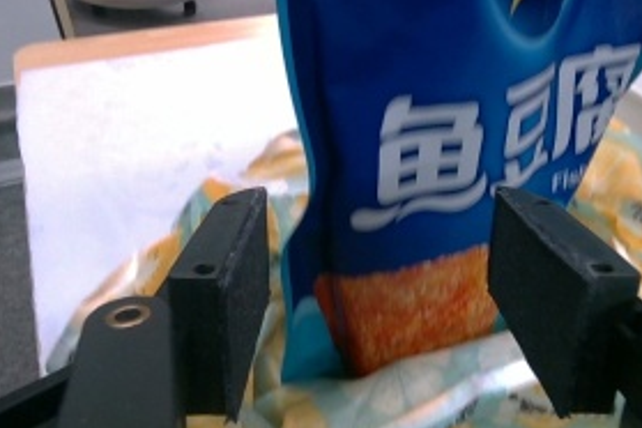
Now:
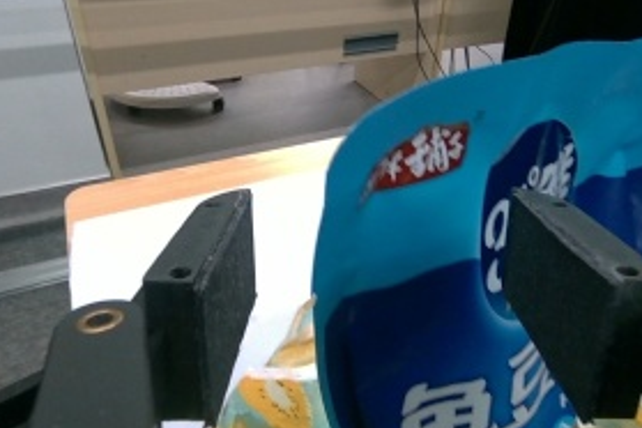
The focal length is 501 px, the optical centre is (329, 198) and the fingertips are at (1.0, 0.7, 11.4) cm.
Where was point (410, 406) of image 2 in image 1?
[391, 126]
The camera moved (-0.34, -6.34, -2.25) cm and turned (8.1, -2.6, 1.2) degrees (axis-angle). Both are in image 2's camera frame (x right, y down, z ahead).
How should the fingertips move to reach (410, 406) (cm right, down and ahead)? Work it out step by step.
Match in image 1: (391, 126)
Lens distortion: small
Corrected for the turn = (391, 126) rotated by (-8.1, 2.6, -1.2) degrees = (413, 196)
Shift in y = 196 - 406 = -210 px
Pixels from centre = 196 - 198 = -2 px
Depth = (focal length · move down - pixels from centre · move ahead) / shift = (501 · (-6.34) - (-2) · (-2.25)) / (-210) = (-3176.34 - 4.5) / (-210) = -3180.84 / (-210) = 15.1 cm
Right of the camera = (x - centre x) · depth / focal length = (410 - 329) · 15.1 / 501 = 2.4 cm
Down from the camera = (y - centre y) · depth / focal length = (406 - 198) · 15.1 / 501 = 6.3 cm
From the fingertips = (right, down, depth) - fingertips = (2.4, 6.3, 15.1) - (1.0, 0.7, 11.4) = (1.4, 5.6, 3.7) cm
If I closed now, would that point be between the fingertips? no
